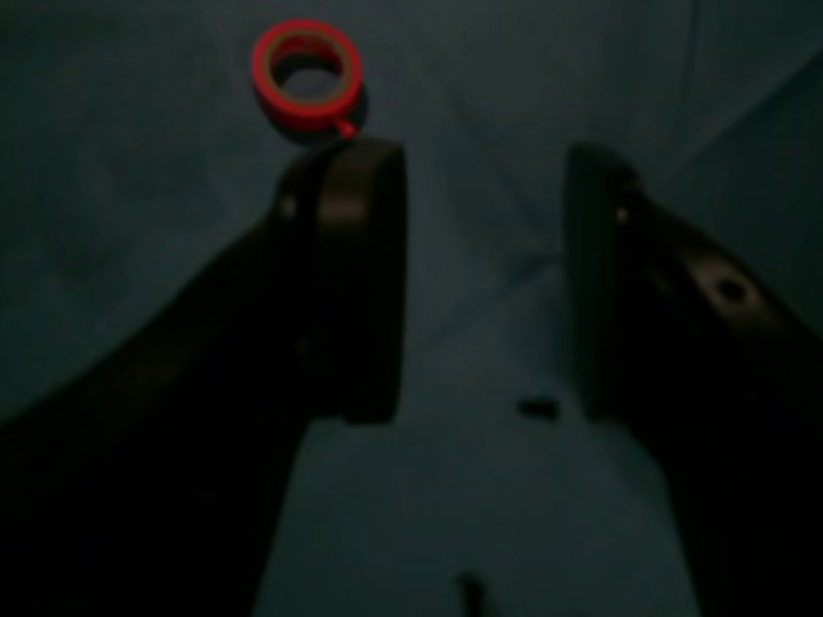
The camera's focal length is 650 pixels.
the red tape roll grasp width (cm) = 4.4
estimated depth of the red tape roll (cm) = 27.6
